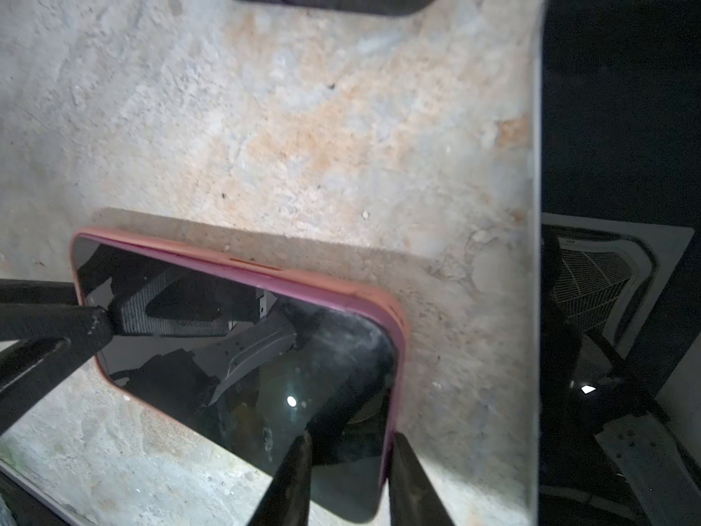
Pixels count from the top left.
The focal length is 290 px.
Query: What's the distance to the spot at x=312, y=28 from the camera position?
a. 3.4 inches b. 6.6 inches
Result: a. 3.4 inches
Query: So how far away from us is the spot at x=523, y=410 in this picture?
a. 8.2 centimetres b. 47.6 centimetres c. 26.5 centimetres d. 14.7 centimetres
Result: a. 8.2 centimetres
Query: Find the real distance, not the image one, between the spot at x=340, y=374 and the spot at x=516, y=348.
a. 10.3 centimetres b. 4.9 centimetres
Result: b. 4.9 centimetres
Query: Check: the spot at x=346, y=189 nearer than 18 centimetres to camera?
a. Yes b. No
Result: a. Yes
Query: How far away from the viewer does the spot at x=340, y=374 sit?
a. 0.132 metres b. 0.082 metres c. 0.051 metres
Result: b. 0.082 metres
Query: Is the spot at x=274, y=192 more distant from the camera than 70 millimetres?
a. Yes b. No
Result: a. Yes
